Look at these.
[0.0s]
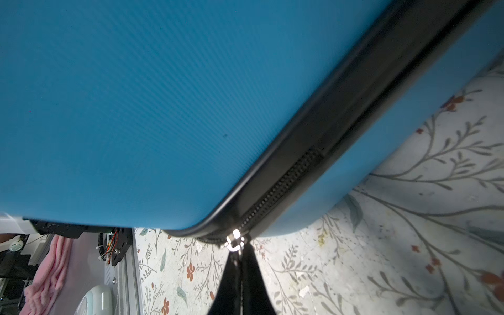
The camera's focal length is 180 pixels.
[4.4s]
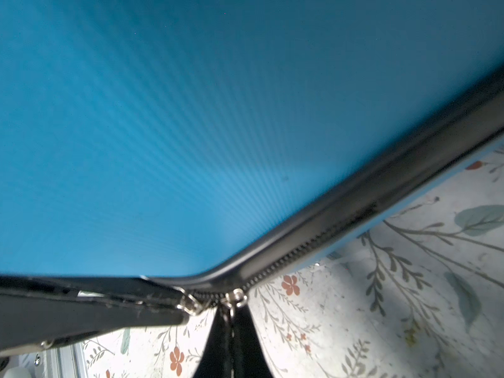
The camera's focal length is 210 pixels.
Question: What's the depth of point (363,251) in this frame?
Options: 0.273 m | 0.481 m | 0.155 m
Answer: 0.155 m

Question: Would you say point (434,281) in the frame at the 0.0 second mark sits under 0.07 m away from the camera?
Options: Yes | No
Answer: No

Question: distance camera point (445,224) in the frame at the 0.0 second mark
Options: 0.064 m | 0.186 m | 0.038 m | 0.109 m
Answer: 0.109 m

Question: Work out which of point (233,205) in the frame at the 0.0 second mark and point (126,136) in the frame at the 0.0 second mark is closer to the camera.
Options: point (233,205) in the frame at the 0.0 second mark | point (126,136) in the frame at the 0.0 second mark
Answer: point (126,136) in the frame at the 0.0 second mark

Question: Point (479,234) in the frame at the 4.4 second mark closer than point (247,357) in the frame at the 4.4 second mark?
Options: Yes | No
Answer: No

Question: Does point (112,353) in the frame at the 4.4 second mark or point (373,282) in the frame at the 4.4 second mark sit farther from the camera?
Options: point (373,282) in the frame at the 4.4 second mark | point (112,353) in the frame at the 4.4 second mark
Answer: point (112,353) in the frame at the 4.4 second mark

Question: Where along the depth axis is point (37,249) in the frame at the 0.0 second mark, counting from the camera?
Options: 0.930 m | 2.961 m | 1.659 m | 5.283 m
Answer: 0.930 m

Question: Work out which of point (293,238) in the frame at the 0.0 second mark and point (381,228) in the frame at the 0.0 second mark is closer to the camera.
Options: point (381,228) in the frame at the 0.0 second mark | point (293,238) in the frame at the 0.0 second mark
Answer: point (381,228) in the frame at the 0.0 second mark

